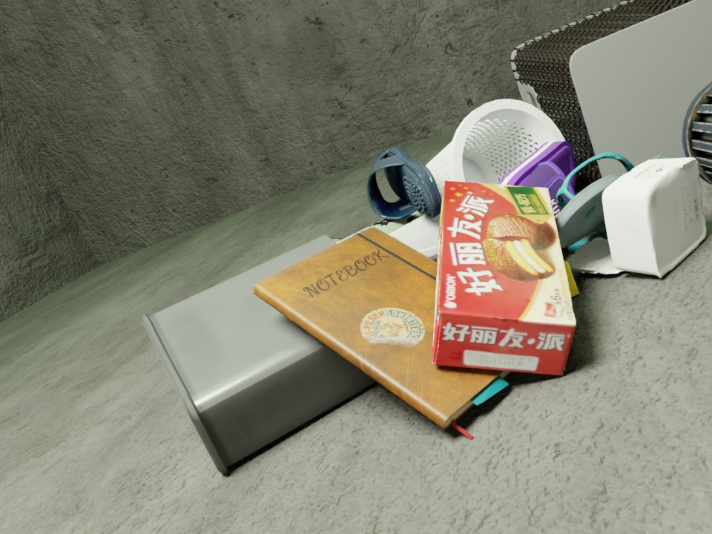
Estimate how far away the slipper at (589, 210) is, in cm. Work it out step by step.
Edge pixels: (607, 152), (564, 248)
Real size across the view ≈ 12.3 cm
Size in the image = sqrt((607 - 564)^2 + (248 - 152)^2) = 105 px
Focal length ≈ 680 px
Distance from the camera = focal length * real size / size in the image = 680 * 12.3 / 105 = 79.7 cm
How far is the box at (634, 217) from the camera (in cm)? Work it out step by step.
Edge pixels: (576, 251), (694, 250)
Real size across the view ≈ 12.6 cm
Size in the image = sqrt((694 - 576)^2 + (251 - 250)^2) = 118 px
Distance from the camera = focal length * real size / size in the image = 680 * 12.6 / 118 = 72.6 cm
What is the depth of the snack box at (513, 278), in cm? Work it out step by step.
Edge pixels: (503, 186), (503, 371)
Real size across the view ≈ 17.6 cm
Size in the image = 371 - 186 = 185 px
Distance from the camera = focal length * real size / size in the image = 680 * 17.6 / 185 = 64.7 cm
